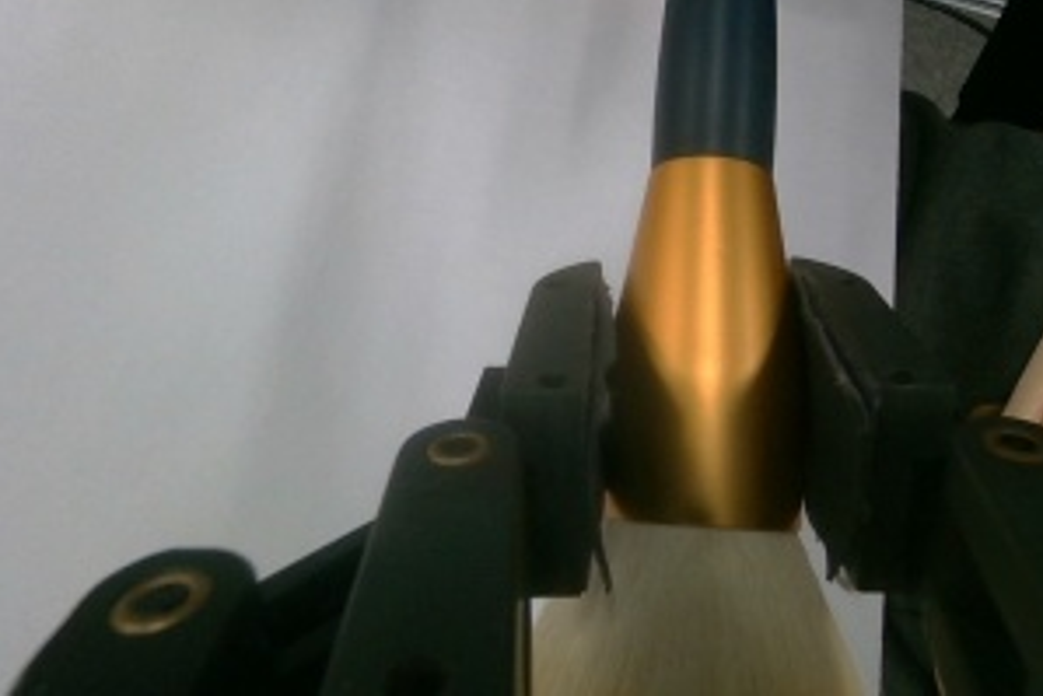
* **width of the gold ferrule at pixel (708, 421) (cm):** 1.8
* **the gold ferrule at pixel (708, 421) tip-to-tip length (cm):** 3.8
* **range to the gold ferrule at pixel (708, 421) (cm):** 7.6
